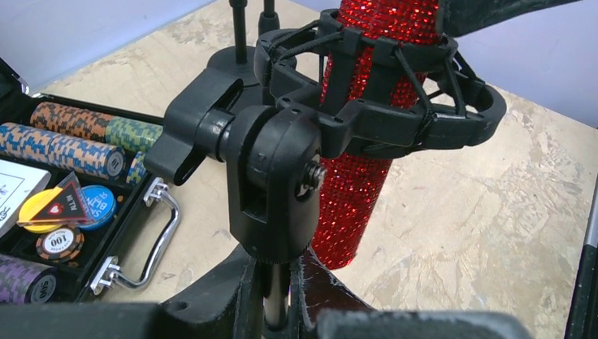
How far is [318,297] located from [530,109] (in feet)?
1.99

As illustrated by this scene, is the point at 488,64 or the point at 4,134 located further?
the point at 488,64

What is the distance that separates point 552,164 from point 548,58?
178 millimetres

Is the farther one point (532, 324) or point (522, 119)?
point (522, 119)

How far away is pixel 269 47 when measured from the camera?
12.3 cm

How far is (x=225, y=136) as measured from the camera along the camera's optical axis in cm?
8.0

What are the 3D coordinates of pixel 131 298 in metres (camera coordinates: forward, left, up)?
(0.323, 0.159, -0.122)

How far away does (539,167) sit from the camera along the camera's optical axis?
474 millimetres

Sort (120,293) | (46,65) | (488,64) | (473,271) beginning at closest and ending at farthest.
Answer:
1. (120,293)
2. (473,271)
3. (46,65)
4. (488,64)

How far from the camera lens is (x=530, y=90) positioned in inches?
22.78

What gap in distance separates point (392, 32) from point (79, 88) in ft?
1.75

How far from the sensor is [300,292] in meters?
0.08

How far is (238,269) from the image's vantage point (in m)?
0.10

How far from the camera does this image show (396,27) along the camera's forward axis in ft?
0.37

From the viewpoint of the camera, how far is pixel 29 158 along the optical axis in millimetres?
382

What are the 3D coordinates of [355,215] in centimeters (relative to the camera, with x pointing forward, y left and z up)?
(15.5, -2.5, -2.0)

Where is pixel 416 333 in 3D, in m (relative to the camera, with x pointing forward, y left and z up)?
(0.033, -0.011, -0.016)

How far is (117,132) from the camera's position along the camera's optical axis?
39.7 centimetres

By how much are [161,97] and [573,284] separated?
1.836 feet

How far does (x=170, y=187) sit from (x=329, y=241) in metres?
0.29

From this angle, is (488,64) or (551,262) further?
(488,64)

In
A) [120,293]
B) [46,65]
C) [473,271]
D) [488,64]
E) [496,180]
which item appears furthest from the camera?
[488,64]

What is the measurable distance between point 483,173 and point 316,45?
0.41 m
